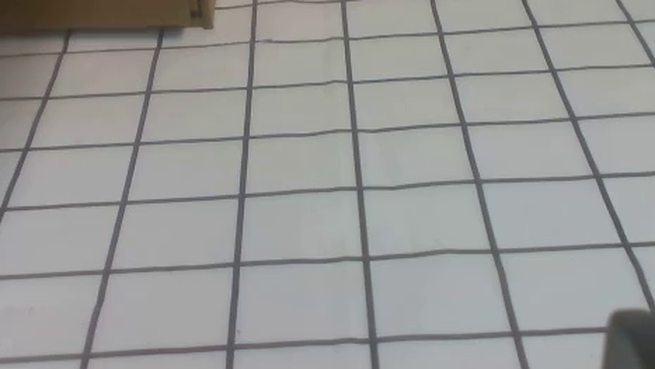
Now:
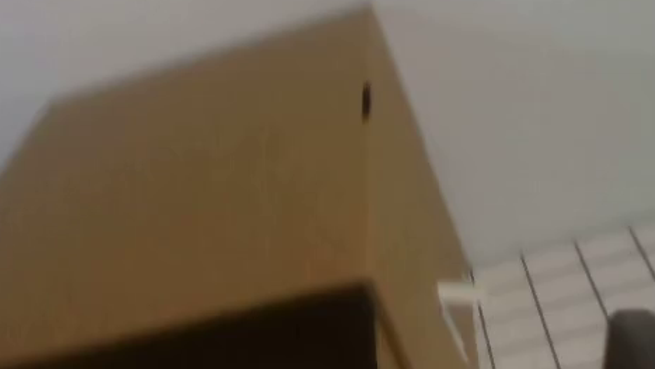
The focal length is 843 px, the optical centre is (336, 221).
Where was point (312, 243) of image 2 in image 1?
out of view
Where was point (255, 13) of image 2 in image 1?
out of view
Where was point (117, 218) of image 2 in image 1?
out of view
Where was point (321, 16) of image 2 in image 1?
out of view
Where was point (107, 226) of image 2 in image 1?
out of view
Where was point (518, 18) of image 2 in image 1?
out of view
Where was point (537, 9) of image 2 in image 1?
out of view
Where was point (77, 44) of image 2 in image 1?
out of view
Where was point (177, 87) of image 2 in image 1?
out of view
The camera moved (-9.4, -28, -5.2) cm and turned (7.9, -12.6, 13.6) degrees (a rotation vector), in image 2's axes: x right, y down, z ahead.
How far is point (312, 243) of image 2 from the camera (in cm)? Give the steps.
Match in image 1: out of view, so can't triangulate
Depth ≈ 39.7 cm
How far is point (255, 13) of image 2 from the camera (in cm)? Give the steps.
Match in image 1: out of view, so can't triangulate
Depth ≈ 66.7 cm
